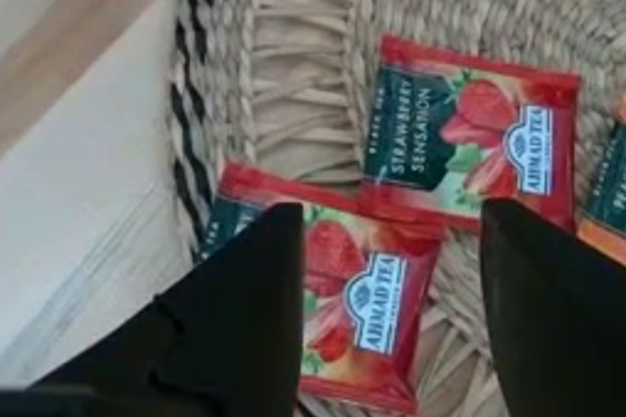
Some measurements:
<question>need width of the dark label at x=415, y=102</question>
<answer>2.5 centimeters</answer>
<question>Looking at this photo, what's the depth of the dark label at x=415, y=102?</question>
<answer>28.1 centimeters</answer>
